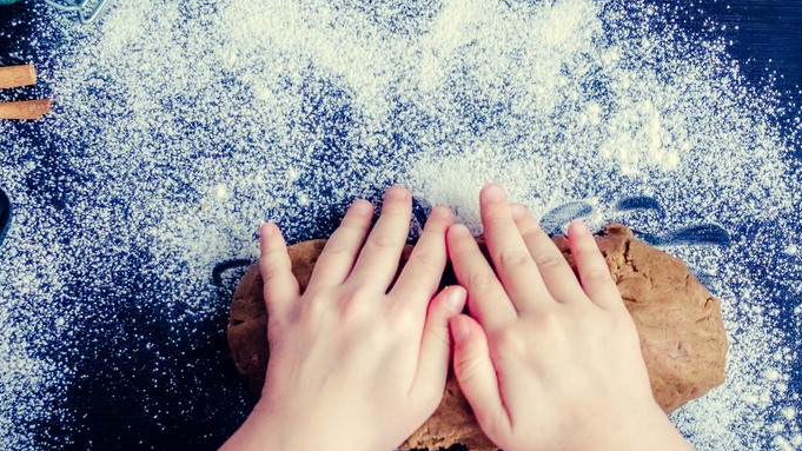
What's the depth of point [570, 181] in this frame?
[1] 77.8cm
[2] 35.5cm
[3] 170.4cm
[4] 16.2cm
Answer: 2
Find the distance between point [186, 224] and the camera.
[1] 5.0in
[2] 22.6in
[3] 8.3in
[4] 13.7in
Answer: 4
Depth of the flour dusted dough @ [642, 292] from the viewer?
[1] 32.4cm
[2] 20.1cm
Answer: 1
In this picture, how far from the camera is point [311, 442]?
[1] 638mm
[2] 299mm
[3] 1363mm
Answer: 2
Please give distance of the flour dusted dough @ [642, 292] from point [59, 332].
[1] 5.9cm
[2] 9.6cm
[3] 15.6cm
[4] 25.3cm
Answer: 4
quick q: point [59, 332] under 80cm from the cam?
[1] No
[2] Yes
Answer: 2
